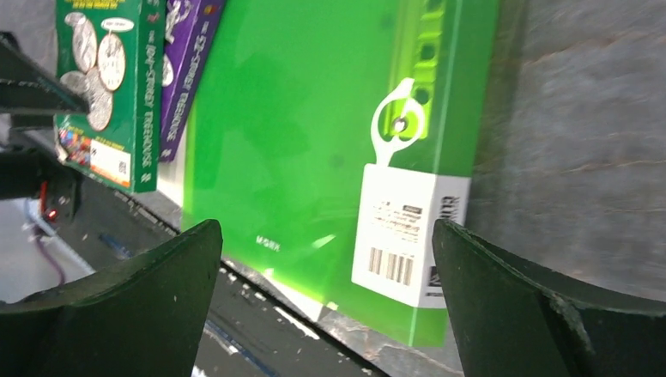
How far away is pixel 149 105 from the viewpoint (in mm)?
299

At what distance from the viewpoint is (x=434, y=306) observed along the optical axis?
0.20 meters

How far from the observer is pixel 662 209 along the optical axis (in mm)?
170

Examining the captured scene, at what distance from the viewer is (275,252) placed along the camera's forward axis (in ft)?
0.88

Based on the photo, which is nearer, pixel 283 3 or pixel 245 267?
pixel 283 3

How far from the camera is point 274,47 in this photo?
0.850ft

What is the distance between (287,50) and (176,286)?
192 mm

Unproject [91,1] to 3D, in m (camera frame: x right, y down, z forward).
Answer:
(-0.202, -0.157, 0.304)

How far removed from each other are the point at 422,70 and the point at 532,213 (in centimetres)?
9.6

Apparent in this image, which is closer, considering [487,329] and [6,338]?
[6,338]

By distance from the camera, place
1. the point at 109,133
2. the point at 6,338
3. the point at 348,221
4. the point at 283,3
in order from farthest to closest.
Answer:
1. the point at 109,133
2. the point at 283,3
3. the point at 348,221
4. the point at 6,338

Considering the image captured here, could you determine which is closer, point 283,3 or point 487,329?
point 487,329

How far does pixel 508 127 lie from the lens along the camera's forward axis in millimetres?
200

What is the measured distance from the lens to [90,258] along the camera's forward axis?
0.45 meters

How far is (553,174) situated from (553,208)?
1.7 cm

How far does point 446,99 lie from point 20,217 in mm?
659

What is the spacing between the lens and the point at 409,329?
0.20m

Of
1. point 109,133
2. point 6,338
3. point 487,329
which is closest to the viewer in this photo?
point 6,338

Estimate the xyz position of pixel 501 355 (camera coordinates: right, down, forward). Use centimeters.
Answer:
(4.1, 4.0, 9.0)

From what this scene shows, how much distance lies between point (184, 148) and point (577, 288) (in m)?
0.32

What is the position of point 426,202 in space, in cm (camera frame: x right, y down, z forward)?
(4.8, 0.7, 18.8)

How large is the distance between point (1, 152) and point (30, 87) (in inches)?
8.69

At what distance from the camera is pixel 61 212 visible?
473 millimetres
